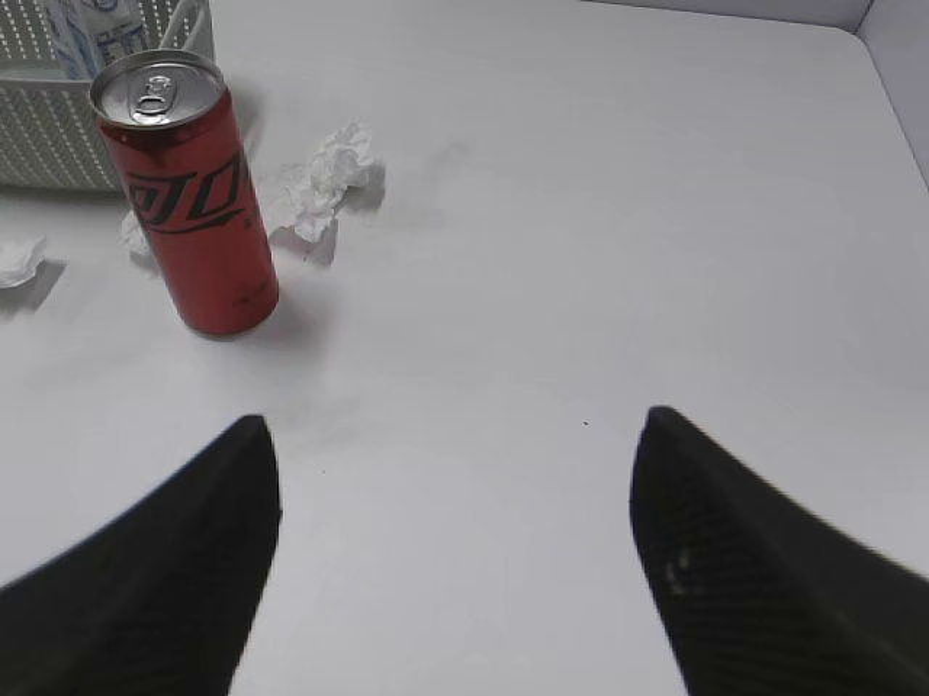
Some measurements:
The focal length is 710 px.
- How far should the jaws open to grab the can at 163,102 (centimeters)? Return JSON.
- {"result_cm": 5.3}
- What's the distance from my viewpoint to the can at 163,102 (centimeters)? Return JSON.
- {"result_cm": 28.7}
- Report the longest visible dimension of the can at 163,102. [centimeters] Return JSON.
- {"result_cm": 14.1}
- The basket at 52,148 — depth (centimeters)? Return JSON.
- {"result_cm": 40.7}
